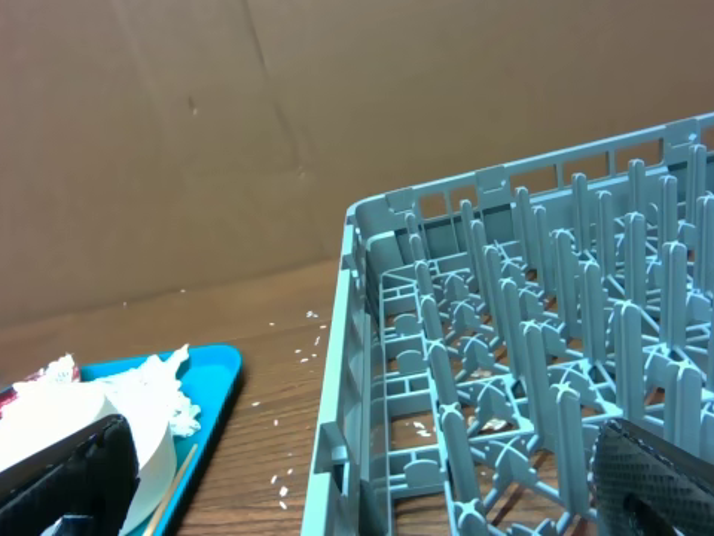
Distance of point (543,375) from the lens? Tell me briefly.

Maybe 27.7 centimetres.

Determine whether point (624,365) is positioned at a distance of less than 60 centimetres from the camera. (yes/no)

yes

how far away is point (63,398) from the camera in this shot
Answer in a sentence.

Its depth is about 33.1 centimetres.

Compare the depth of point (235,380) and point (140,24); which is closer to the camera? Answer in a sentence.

Point (235,380) is closest.

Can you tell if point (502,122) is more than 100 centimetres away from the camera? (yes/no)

no

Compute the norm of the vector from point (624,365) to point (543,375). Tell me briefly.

roughly 4.4 centimetres

